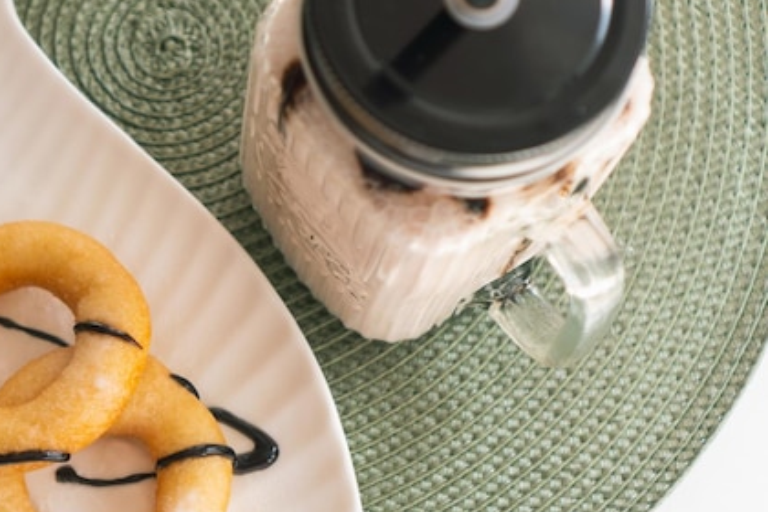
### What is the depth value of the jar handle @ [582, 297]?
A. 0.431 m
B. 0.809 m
A

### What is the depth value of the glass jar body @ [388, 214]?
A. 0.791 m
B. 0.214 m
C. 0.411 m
C

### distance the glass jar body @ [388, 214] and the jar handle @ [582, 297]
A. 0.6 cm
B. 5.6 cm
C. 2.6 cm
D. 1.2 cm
B

